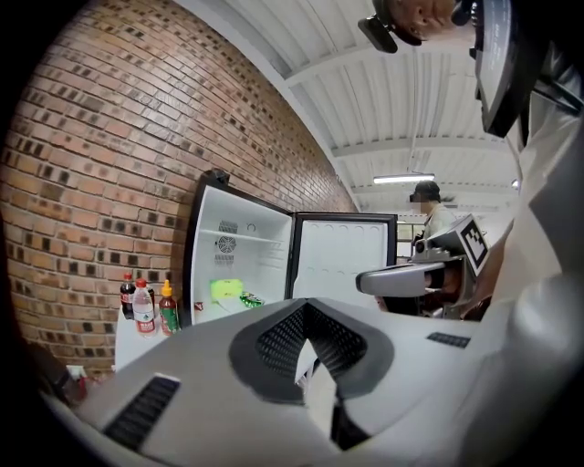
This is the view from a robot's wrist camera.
For this image, is the open fridge located at (241, 245) less than 100 cm away from the camera? (yes/no) yes
Straight-line distance, point (384, 292) to the open fridge located at (241, 245)? Round it. 63 cm
Are the camera and point (384, 292) separated by more than 6 cm? (yes/no) yes
Depth reading at point (399, 162)? Round it. 223 cm
